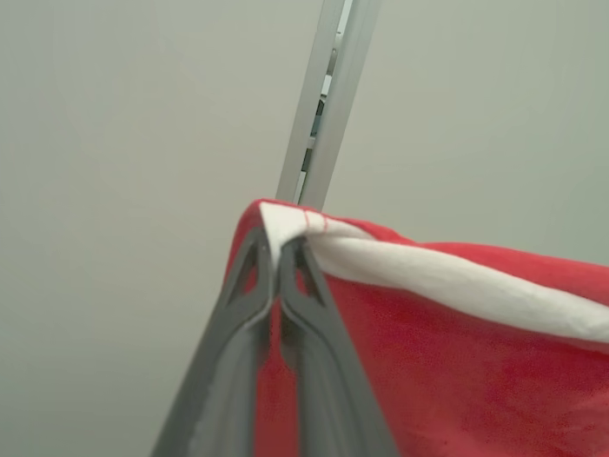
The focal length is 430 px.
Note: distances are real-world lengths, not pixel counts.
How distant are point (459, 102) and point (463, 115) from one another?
25 mm

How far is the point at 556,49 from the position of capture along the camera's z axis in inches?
27.53

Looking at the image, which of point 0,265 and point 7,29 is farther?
point 0,265

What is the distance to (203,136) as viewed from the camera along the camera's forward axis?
550mm

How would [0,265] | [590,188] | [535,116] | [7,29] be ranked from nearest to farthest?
[7,29], [0,265], [535,116], [590,188]

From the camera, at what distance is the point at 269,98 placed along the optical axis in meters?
0.566

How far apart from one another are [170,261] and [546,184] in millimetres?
664

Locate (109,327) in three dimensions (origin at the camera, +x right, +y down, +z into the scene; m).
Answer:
(-0.285, 0.147, 0.597)

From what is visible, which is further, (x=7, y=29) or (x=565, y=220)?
(x=565, y=220)

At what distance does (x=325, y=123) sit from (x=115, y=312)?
406 millimetres

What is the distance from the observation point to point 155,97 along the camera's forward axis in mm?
511

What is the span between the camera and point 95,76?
477 millimetres

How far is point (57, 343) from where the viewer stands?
57.5 cm

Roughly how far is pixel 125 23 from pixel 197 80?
104 millimetres

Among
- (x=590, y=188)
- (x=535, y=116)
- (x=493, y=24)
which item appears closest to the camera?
(x=493, y=24)

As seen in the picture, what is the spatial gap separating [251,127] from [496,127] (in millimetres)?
406

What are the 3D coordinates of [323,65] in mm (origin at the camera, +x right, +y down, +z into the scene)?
(25, -222, 577)

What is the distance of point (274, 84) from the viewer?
1.842ft

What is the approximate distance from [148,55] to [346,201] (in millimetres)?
347

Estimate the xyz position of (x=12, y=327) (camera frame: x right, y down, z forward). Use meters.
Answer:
(-0.401, 0.137, 0.542)

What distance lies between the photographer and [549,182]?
31.29 inches

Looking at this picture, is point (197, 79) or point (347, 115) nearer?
point (197, 79)

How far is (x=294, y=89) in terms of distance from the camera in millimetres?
573
